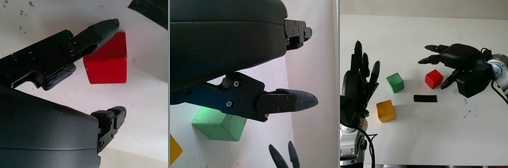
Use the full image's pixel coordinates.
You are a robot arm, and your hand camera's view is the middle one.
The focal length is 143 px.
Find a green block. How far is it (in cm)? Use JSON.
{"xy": [220, 125], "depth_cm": 15.1}
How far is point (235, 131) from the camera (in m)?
0.171
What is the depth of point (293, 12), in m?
0.539
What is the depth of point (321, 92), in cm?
56.9
